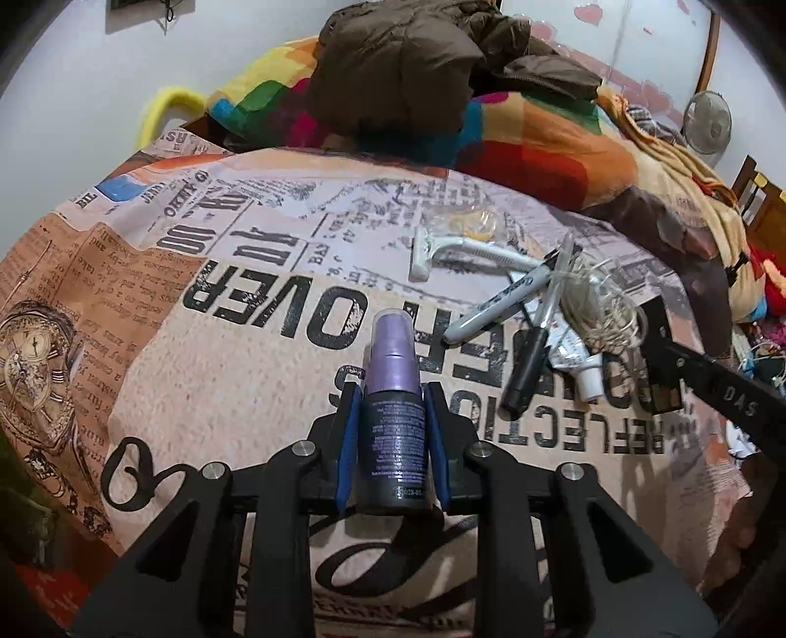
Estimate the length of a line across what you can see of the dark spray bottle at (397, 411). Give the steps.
True size ≈ 2.3 cm
Edge pixels: (360, 413), (424, 410)
Size in pixels = √((424 - 360)² + (413 - 410)²) = 64 px
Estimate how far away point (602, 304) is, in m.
0.153
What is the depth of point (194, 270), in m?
0.174
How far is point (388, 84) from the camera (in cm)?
23.4
